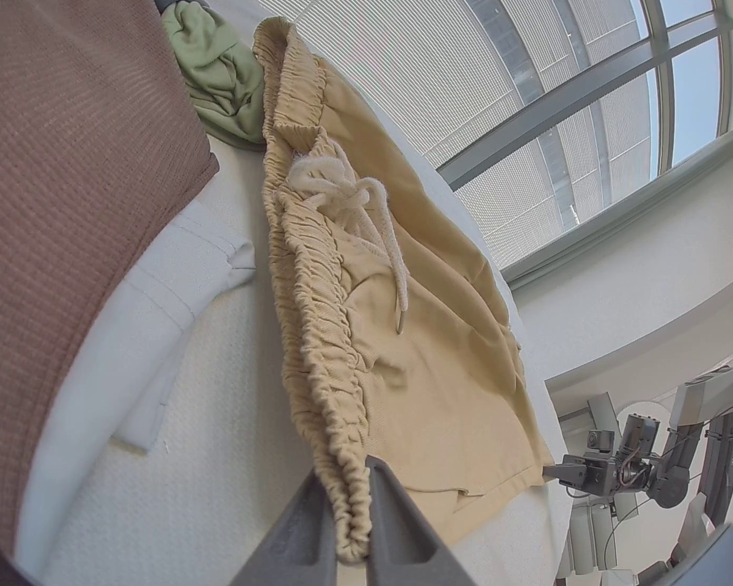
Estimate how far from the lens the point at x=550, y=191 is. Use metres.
I'd estimate 1.530 m.

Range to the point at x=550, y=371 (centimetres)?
I'd say 169.6 cm.

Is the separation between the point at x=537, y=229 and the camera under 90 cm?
No

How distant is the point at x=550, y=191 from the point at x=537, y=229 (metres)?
Somewhere around 0.316 m.

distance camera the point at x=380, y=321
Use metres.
About 0.140 m.

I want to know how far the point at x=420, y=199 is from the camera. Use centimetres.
That's 19.4 cm.

